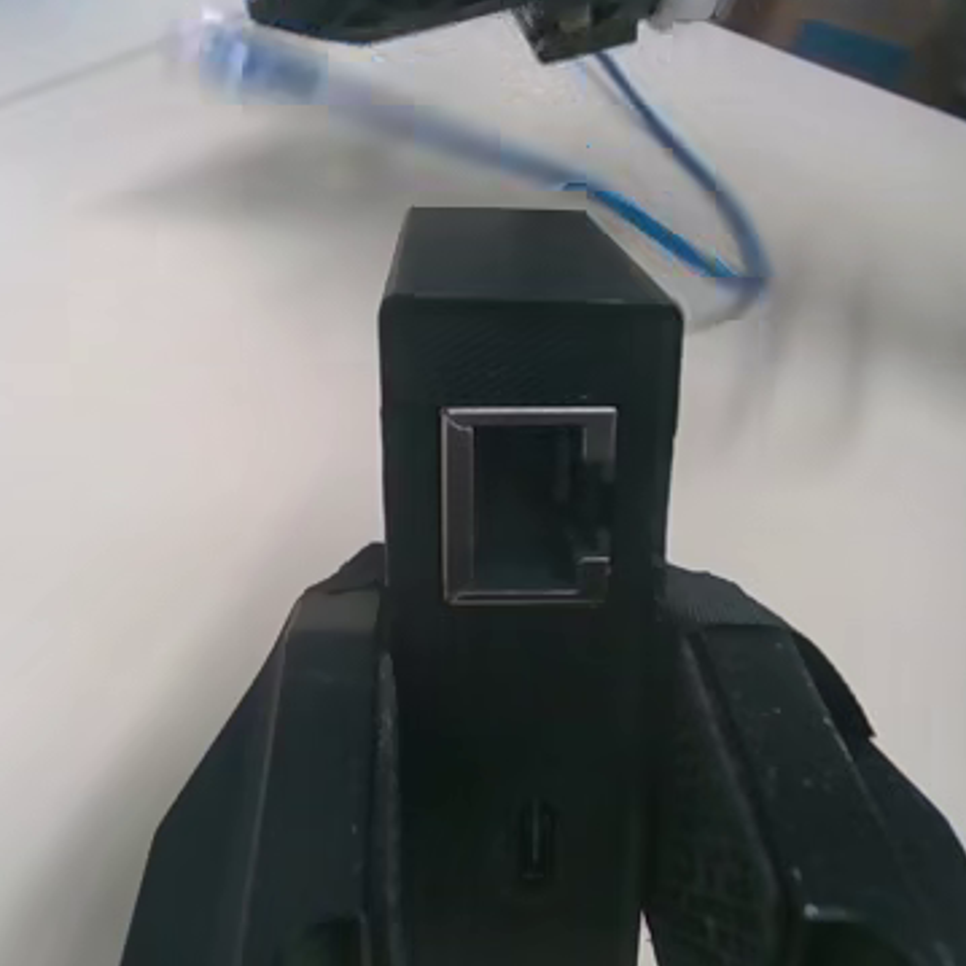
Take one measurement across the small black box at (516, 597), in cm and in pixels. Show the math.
True size ≈ 1.9 cm
Opposite edges: (386, 597), (655, 597)
Size in the image = 655 - 386 = 269 px
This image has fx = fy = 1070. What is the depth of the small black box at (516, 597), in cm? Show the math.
Distance from the camera = focal length * true size / size in the image = 1070 * 1.9 / 269 = 7.6 cm
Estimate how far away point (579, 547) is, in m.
0.08
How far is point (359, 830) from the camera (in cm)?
6.2
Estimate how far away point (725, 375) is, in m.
0.31
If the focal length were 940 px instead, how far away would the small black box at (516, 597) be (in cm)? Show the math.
Distance from the camera = focal length * true size / size in the image = 940 * 1.9 / 269 = 6.6 cm
